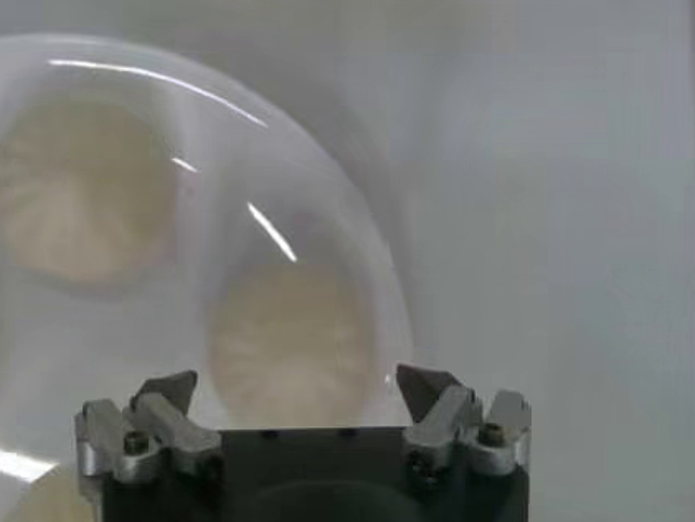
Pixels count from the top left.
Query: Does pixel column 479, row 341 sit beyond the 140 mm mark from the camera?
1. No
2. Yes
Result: 2
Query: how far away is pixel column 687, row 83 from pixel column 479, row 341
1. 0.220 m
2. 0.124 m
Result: 1
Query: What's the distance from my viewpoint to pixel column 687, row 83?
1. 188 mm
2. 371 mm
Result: 2
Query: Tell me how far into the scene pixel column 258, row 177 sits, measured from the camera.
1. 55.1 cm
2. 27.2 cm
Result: 2
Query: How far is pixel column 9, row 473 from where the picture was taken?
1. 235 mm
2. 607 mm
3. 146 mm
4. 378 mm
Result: 1
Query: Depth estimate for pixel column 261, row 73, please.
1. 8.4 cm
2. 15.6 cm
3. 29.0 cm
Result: 3
